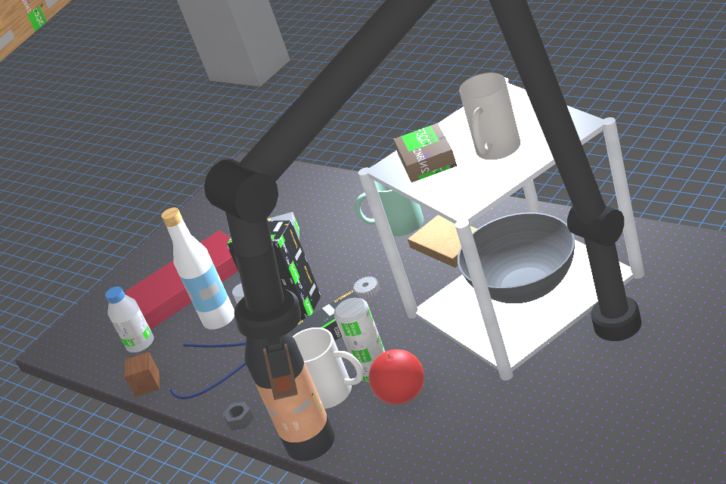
Q1. Straight-line distance, the block at (141, 374) to the gear at (366, 287) (m)? A rough figure will do. Just the number.
A1. 0.4

Q2. How far away does the gear at (366, 287) sit from the point where this was shot (m)? A rough figure will do. Just the number.
A2. 2.0

Q3. Which of these is closer to the viewer: pixel (541, 88) or the box at (438, 240)?
A3. pixel (541, 88)

